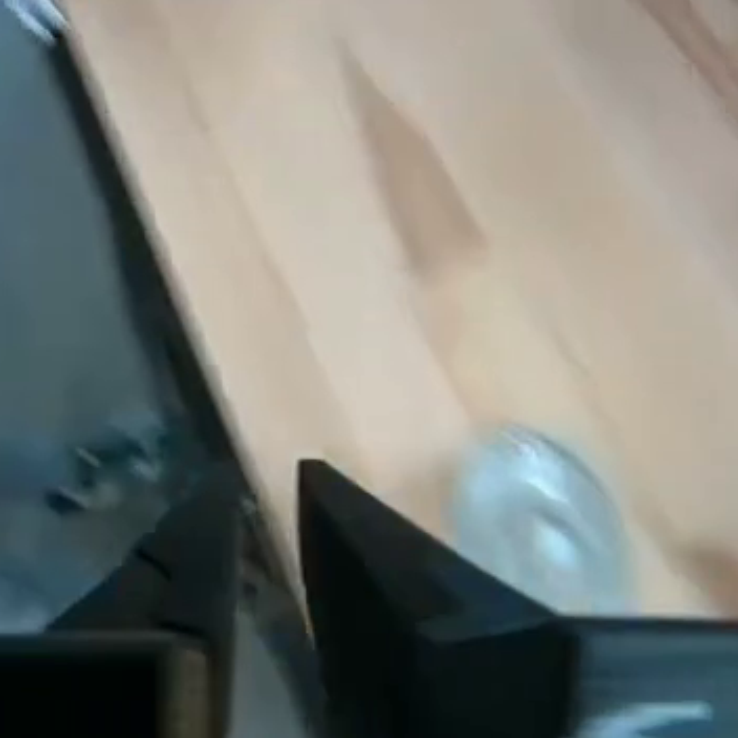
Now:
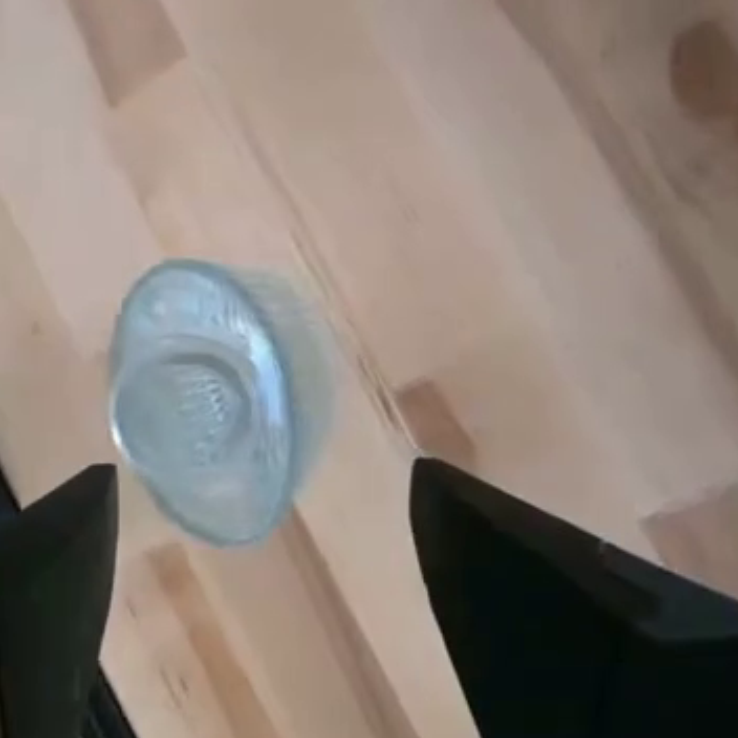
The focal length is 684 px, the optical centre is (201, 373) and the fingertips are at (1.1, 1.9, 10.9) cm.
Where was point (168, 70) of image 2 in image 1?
[470, 261]
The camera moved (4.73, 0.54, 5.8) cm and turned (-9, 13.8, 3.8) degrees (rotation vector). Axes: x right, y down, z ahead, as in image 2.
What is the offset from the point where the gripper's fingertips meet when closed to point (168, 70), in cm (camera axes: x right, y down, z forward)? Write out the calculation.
Same point in image 1: (470, 261)
Lens distortion: small
Corrected for the turn = (470, 261) rotated by (9, -13.8, -3.8) degrees = (288, 145)
Parallax in x = 288 - 168 = 120 px
Pixels from centre = 288 - 201 = 87 px
Depth = (focal length × move right - pixels from centre × move ahead) / parallax = (684 × 4.73 - 87 × 5.8) / 120 = (3235.32 - 504.6) / 120 = 2730.72 / 120 = 22.8 cm
Right of the camera = (x - centre x) × depth / focal length = (168 - 201) × 22.8 / 684 = -1.1 cm
Down from the camera = (y - centre y) × depth / focal length = (70 - 373) × 22.8 / 684 = -10.1 cm
From the fingertips = (right, down, depth) - fingertips = (-1.1, -10.1, 22.8) - (1.1, 1.9, 10.9) = (-2.2, -12.0, 11.9) cm
Between the fingers? no
